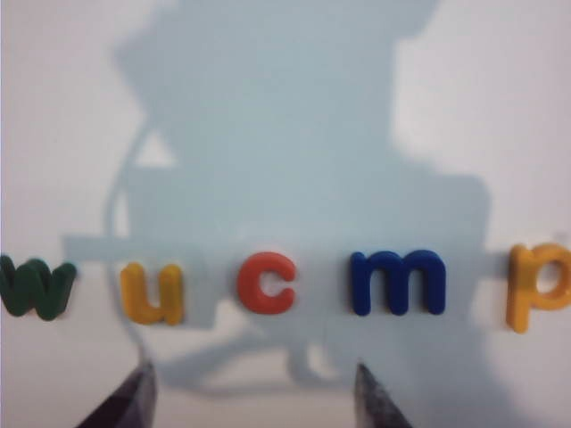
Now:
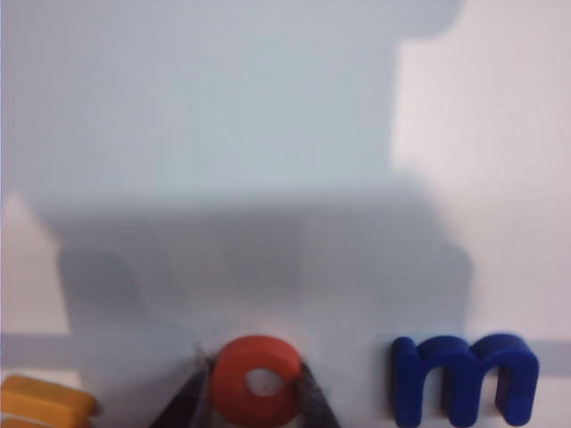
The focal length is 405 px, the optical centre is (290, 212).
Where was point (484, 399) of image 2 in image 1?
[414, 297]
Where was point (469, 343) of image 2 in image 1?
[401, 256]
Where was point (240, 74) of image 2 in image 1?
[252, 84]
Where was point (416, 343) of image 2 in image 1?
[366, 257]
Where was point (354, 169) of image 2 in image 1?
[321, 140]
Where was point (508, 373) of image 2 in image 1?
[426, 274]
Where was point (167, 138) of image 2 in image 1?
[209, 123]
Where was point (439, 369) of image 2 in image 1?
[382, 274]
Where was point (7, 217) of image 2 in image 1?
[112, 172]
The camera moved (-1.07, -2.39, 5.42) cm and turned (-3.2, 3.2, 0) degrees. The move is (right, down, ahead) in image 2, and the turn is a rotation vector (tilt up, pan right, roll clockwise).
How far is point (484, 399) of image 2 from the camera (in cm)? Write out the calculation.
Match in image 1: (414, 297)
Lens distortion: small
Corrected for the turn = (414, 297) rotated by (3.2, -3.2, 0) degrees = (389, 273)
Parallax in y = 273 - 399 = -126 px
Pixels from centre = 273 - 212 = 61 px
Depth = (focal length × move down - pixels from centre × move ahead) / parallax = (405 × (-2.39) - 61 × 5.42) / (-126) = (-967.95 - 330.62) / (-126) = -1298.57 / (-126) = 10.3 cm
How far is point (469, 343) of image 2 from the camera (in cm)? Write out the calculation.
Match in image 1: (401, 256)
Lens distortion: small
Corrected for the turn = (401, 256) rotated by (3.2, -3.2, 0) degrees = (377, 233)
Parallax in y = 233 - 343 = -110 px
Pixels from centre = 233 - 212 = 21 px
Depth = (focal length × move down - pixels from centre × move ahead) / parallax = (405 × (-2.39) - 21 × 5.42) / (-110) = (-967.95 - 113.82) / (-110) = -1081.77 / (-110) = 9.8 cm
